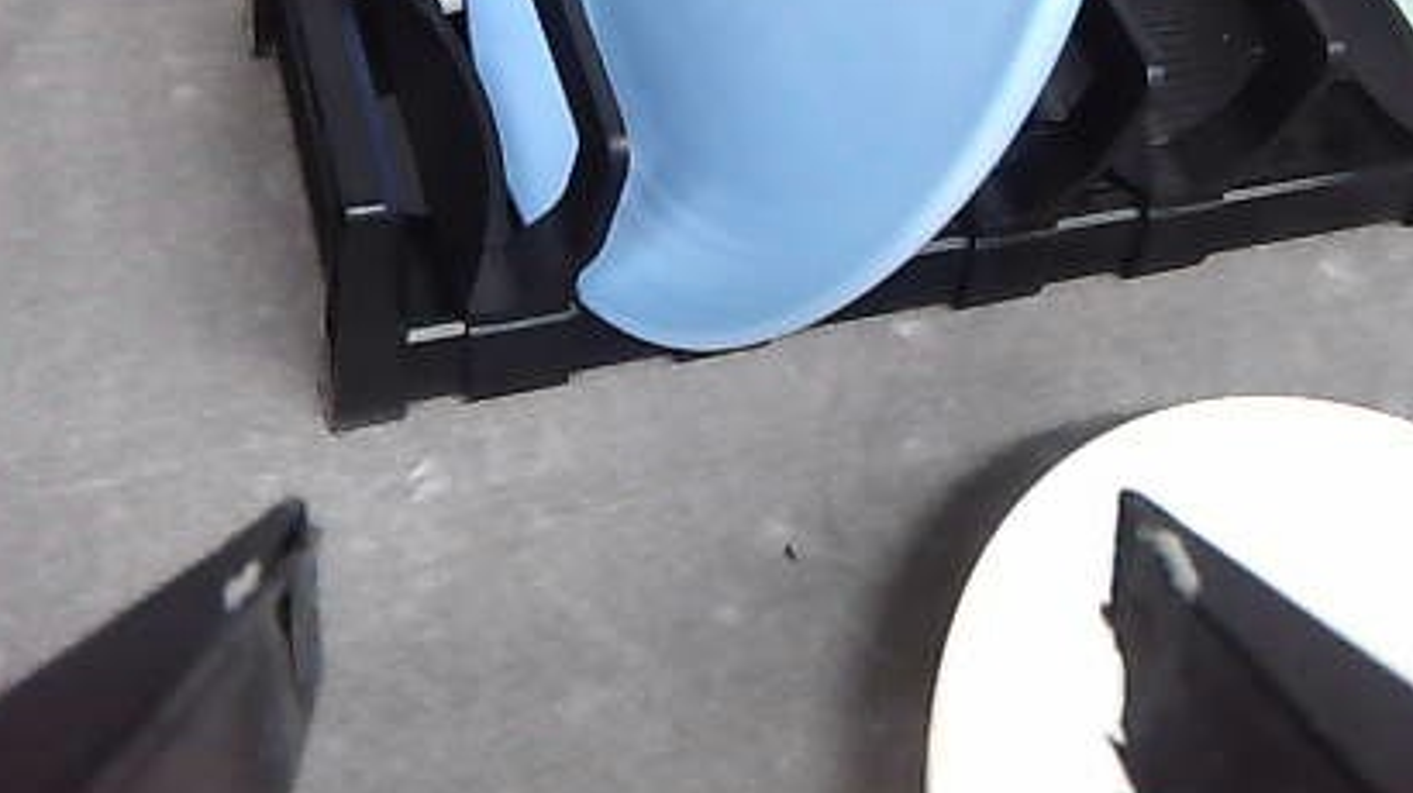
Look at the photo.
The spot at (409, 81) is 1.9 centimeters above the table.
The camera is 31.6 centimeters above the table.
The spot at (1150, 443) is 2.2 centimeters above the table.
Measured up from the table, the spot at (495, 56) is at 2.2 centimeters.
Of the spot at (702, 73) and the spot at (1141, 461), the spot at (1141, 461) is lower.
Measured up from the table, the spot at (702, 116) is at 4.6 centimeters.
